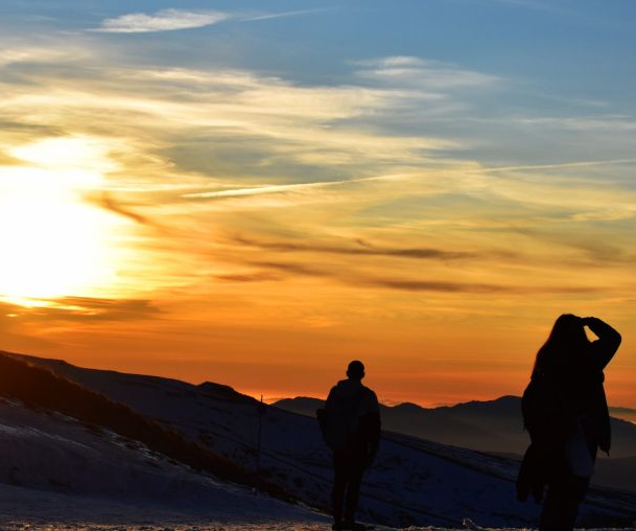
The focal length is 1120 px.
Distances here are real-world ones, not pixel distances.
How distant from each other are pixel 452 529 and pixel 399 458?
61473 mm

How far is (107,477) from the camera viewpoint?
76.0ft

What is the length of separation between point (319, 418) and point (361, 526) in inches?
60.2

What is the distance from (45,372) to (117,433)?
6724 millimetres

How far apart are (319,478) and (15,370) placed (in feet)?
96.4

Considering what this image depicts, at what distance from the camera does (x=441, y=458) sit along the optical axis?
7946cm

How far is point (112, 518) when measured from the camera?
597 inches

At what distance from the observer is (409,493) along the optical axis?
219 ft

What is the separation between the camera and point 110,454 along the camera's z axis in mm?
25627

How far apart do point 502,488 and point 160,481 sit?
51.1m

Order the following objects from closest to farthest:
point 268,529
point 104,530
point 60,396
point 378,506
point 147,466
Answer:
point 104,530, point 268,529, point 147,466, point 60,396, point 378,506

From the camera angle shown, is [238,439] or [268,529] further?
[238,439]

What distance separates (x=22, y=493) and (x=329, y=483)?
44724mm

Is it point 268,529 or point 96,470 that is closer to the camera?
point 268,529

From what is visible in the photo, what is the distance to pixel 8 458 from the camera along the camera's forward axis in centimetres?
2247

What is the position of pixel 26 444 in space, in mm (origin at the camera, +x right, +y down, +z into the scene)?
(-6110, 3757, 23379)

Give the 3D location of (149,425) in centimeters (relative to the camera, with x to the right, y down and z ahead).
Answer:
(-538, 513, 3570)

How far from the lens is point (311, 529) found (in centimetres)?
1475

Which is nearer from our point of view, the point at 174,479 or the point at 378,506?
the point at 174,479

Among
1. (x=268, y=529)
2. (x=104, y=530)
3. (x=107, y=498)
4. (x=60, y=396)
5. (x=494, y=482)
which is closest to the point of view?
(x=104, y=530)

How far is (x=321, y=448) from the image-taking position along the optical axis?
78.4m

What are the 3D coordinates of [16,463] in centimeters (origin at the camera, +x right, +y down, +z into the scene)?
(-607, 398, 2242)

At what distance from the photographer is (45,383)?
37078 mm
